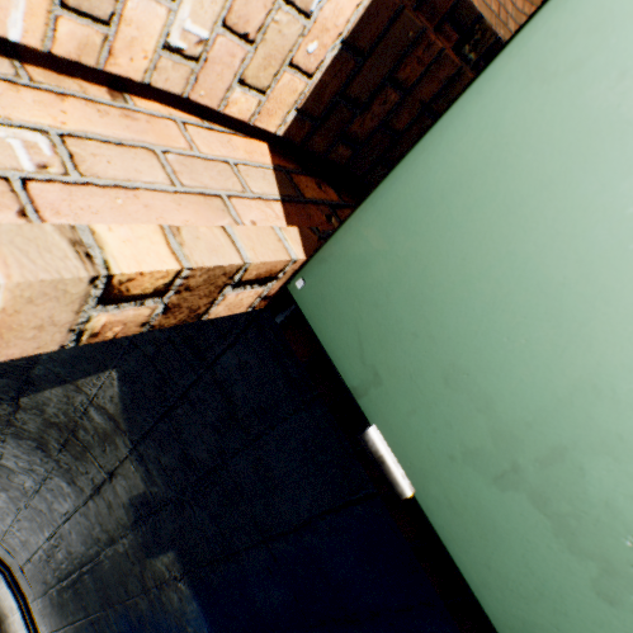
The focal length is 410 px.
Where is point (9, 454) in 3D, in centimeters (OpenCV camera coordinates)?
(-204, 92, 285)

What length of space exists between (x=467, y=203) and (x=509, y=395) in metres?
0.28

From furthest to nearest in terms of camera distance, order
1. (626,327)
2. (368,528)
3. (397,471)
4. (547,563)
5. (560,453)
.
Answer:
1. (368,528)
2. (397,471)
3. (547,563)
4. (560,453)
5. (626,327)

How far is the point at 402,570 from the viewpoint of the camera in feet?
3.90

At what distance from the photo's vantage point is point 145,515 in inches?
88.3

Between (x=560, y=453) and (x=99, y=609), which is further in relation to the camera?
(x=99, y=609)

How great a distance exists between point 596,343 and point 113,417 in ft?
7.29

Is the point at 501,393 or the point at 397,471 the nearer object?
the point at 501,393

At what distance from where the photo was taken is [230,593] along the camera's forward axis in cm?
183

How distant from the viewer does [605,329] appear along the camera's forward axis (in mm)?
485

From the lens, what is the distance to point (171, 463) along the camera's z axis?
1.95m

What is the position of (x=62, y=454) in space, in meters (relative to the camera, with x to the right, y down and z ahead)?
(-1.57, 0.86, 2.62)

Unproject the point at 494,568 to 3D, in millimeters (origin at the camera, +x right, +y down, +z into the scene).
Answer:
(289, 409, 639)

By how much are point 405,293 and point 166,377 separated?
1400mm

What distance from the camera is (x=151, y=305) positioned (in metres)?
0.63

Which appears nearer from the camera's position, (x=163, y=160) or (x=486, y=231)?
(x=486, y=231)

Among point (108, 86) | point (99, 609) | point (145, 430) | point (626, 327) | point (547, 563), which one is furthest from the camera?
point (99, 609)

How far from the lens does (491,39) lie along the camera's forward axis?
0.97 meters

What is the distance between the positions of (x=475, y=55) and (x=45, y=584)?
16.6ft

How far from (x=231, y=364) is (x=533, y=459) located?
1140mm

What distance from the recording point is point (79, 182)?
60 cm

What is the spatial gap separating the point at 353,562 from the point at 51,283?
126 centimetres

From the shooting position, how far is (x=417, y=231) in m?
0.62
